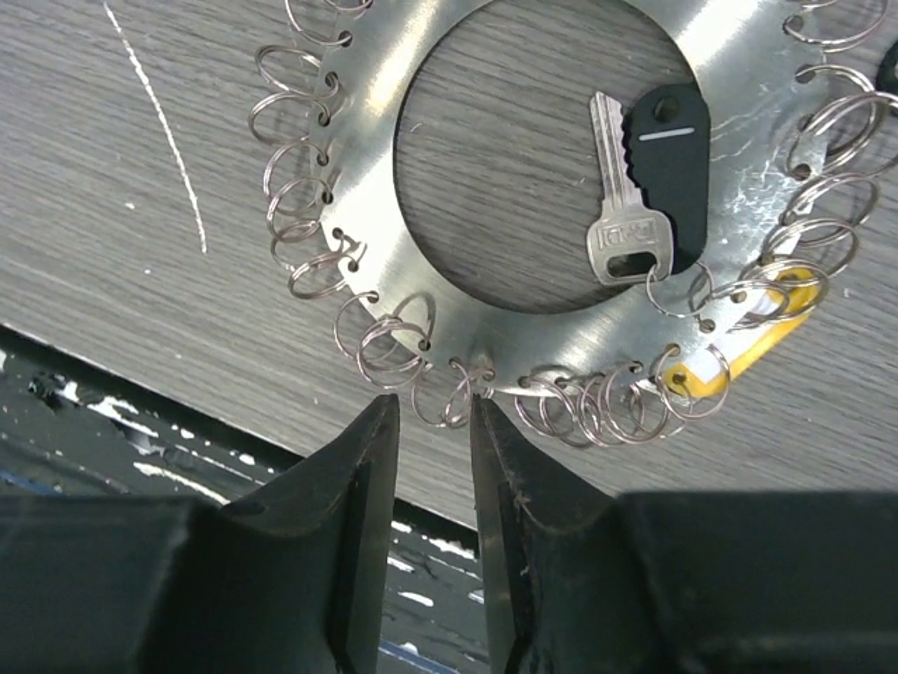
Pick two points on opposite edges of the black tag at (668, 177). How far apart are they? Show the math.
True span ≈ 2.0 cm
Edges: (630, 177), (709, 177)
Apparent span = 709 − 630 = 79 px
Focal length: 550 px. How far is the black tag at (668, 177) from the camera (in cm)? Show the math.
Depth = focal length × true span ÷ apparent span = 550 × 2.0 ÷ 79 = 13.9 cm
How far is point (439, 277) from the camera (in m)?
0.173
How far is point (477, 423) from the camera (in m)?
0.128
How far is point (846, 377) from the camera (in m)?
0.159
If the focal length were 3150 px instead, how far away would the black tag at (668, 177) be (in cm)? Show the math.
Depth = focal length × true span ÷ apparent span = 3150 × 2.0 ÷ 79 = 79.7 cm
